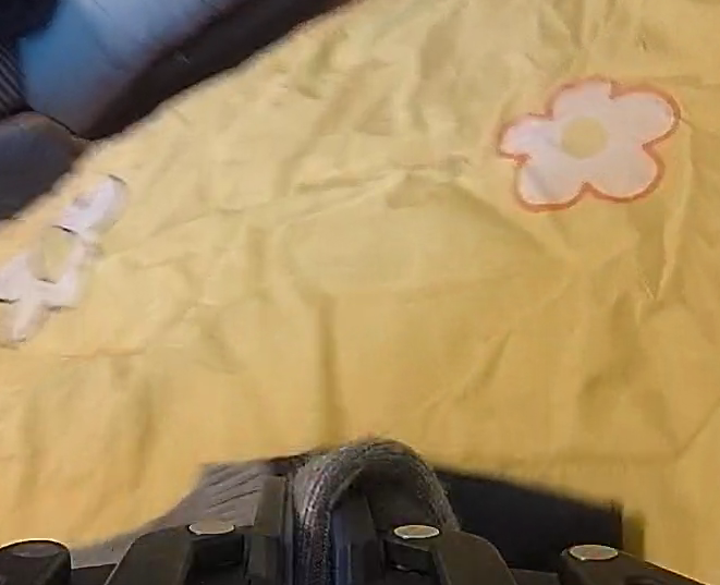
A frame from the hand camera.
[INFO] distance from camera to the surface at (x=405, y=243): 284 millimetres
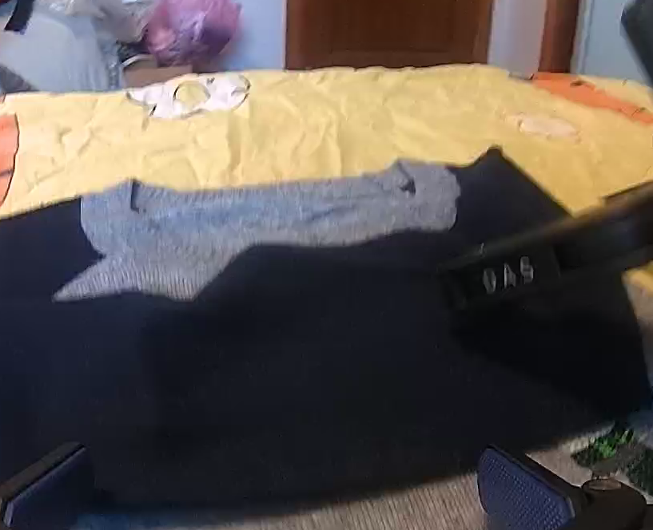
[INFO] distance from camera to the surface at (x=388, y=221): 295 millimetres
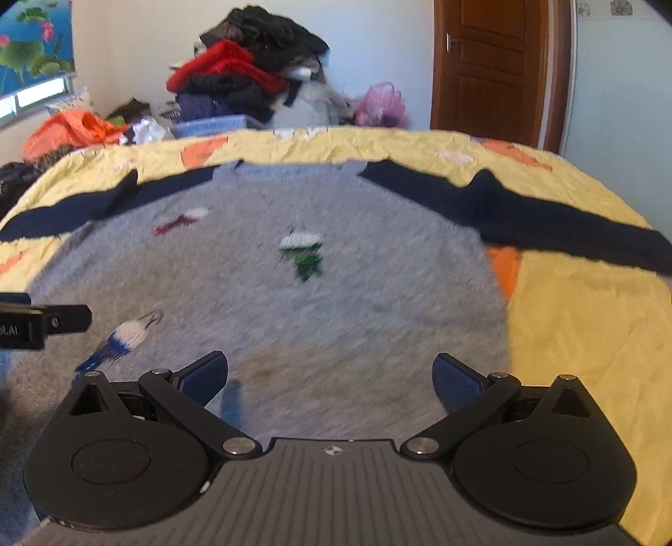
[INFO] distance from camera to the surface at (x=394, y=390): 141 millimetres
